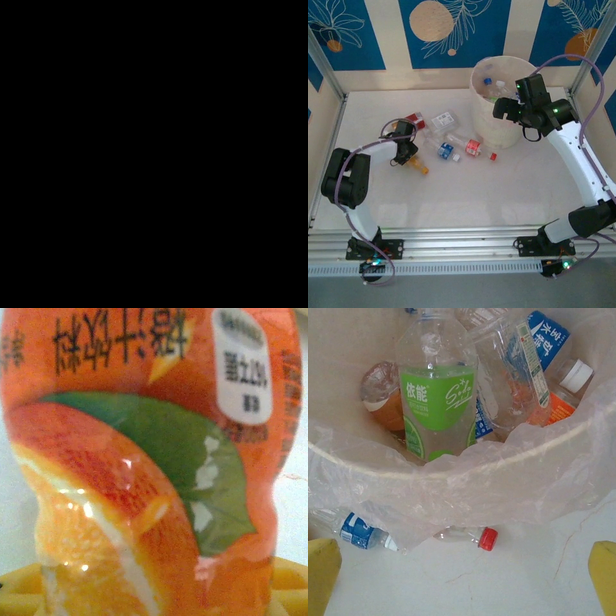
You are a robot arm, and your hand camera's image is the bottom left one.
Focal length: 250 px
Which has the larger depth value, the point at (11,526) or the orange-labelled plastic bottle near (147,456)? The point at (11,526).
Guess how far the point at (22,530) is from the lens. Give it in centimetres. 8.9 centimetres.
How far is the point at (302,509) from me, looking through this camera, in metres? 0.116 metres.
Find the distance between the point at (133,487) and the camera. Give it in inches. 2.1 inches.
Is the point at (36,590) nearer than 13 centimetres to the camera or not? Yes.
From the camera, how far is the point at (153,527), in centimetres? 5.2 centimetres.
